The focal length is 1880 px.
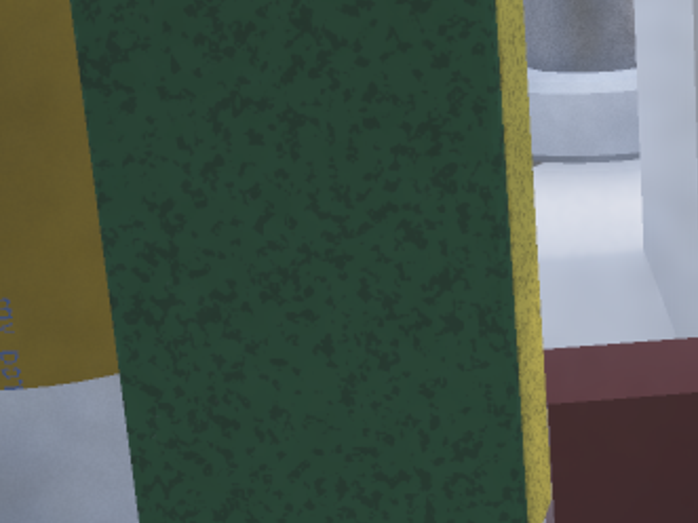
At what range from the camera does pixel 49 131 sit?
44.7cm

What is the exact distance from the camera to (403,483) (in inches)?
12.82

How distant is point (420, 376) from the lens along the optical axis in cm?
31.9

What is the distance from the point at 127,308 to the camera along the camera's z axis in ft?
1.078

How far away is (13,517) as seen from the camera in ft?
1.552

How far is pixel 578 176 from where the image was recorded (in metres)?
0.781

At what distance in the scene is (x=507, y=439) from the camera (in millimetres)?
319
